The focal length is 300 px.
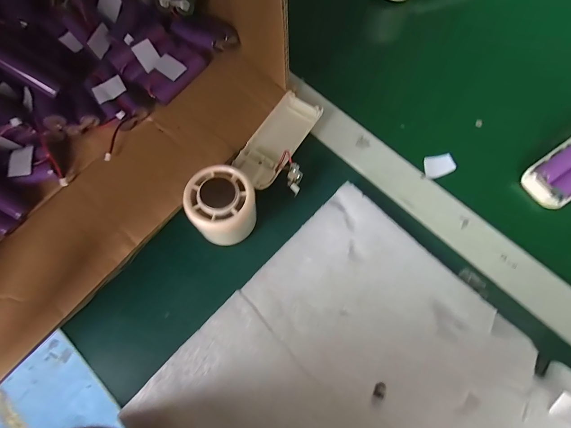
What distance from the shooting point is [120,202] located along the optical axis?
0.950ft

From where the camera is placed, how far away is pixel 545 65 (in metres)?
0.33

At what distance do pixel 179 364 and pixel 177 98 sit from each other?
25.9 centimetres

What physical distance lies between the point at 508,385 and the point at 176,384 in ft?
0.87

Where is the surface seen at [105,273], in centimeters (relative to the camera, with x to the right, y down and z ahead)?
(-16.2, 5.4, 26.9)

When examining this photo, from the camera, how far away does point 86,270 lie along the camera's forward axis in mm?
269

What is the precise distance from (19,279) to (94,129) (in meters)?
0.16

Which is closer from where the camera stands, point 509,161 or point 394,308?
point 394,308

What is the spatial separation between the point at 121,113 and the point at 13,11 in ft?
0.38

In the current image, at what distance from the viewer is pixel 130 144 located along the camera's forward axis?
30.8 cm

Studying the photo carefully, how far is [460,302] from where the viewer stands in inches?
9.93

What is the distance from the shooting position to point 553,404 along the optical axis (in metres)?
0.23

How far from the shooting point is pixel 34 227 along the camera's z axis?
0.28m

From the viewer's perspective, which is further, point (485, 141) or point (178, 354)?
point (485, 141)

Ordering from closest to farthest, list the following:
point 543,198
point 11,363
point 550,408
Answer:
1. point 550,408
2. point 11,363
3. point 543,198

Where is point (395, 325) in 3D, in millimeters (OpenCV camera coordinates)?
(92, 94, 250)

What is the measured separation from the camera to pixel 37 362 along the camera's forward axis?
3.025 feet

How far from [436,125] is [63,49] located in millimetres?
435

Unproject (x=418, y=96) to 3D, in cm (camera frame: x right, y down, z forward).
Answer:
(17.4, -15.3, 39.0)

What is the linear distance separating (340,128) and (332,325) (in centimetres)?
19.5

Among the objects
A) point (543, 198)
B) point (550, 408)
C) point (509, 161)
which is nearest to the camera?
point (550, 408)

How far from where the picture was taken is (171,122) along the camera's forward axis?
0.31 m

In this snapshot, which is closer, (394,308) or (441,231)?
(394,308)
